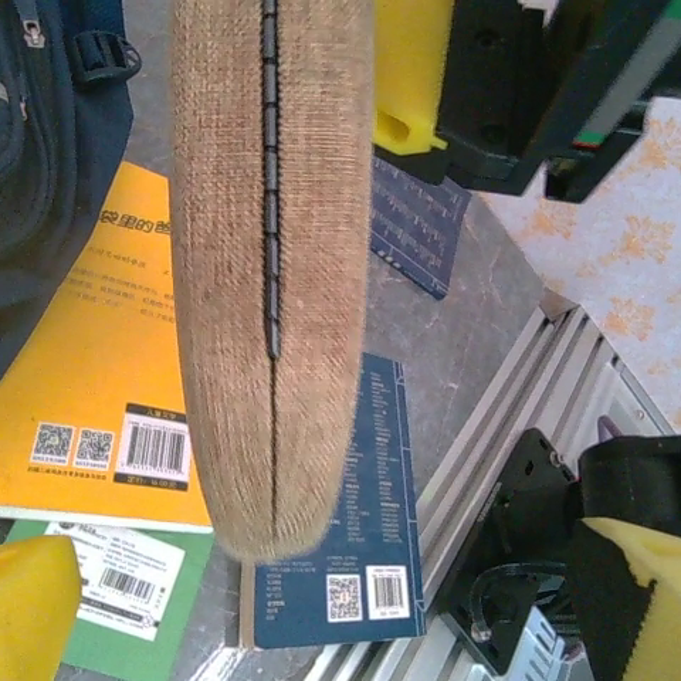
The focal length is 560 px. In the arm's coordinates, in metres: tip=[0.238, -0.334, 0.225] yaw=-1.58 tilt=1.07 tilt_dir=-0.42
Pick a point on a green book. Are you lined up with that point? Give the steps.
Green book: at (139, 575)
Spot straight below the gripper: (319, 548)
Gap right in the picture ≈ 0.035 m (measured parallel to the ground, though from here the point appears left of the landing spot)
Gap up in the picture ≈ 0.011 m (measured parallel to the ground, though from here the point appears below the landing spot)
Picture right, in the arm's axes = (cos(yaw), sin(yaw)) = (cos(-1.58), sin(-1.58)) = (-0.009, -1.000)
Picture up, in the arm's axes = (-sin(yaw), cos(yaw)) = (1.000, -0.009)
Move = gap right × picture right + gap up × picture up = 0.035 × (-0.009, -1.000) + 0.011 × (1.000, -0.009) = (0.011, -0.035) m
New position = tip + move = (0.238, -0.334) + (0.011, -0.035) = (0.249, -0.369) m
Distance to move = √(0.011² + (-0.035)²) = 0.037 m
Lined up (within 0.02 m)? 0.037 ≥ 0.02, so no
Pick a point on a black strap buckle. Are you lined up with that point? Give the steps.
Black strap buckle: at (101, 56)
Spot straight below the gripper: (319, 548)
Gap right in the picture ≈ -0.042 m
Gap up in the picture ≈ 0.273 m
Picture right, in the arm's axes = (cos(yaw), sin(yaw)) = (cos(-1.58), sin(-1.58)) = (-0.009, -1.000)
Picture up, in the arm's axes = (-sin(yaw), cos(yaw)) = (1.000, -0.009)
Move = gap right × picture right + gap up × picture up = -0.042 × (-0.009, -1.000) + 0.273 × (1.000, -0.009) = (0.273, 0.040) m
New position = tip + move = (0.238, -0.334) + (0.273, 0.040) = (0.511, -0.294) m
Distance to move = √(0.273² + 0.040²) = 0.276 m
Lined up (within 0.02 m)? 0.276 ≥ 0.02, so no
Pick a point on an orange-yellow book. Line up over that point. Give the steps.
Orange-yellow book: at (80, 439)
Spot straight below the gripper: (319, 548)
Gap right in the picture ≈ -0.007 m
Gap up in the picture ≈ 0.065 m
Picture right, in the arm's axes = (cos(yaw), sin(yaw)) = (cos(-1.58), sin(-1.58)) = (-0.009, -1.000)
Picture up, in the arm's axes = (-sin(yaw), cos(yaw)) = (1.000, -0.009)
Move = gap right × picture right + gap up × picture up = -0.007 × (-0.009, -1.000) + 0.065 × (1.000, -0.009) = (0.065, 0.006) m
New position = tip + move = (0.238, -0.334) + (0.065, 0.006) = (0.303, -0.328) m
Distance to move = √(0.065² + 0.006²) = 0.065 m
Lined up to begin with (within 0.02 m)? 0.065 ≥ 0.02, so no
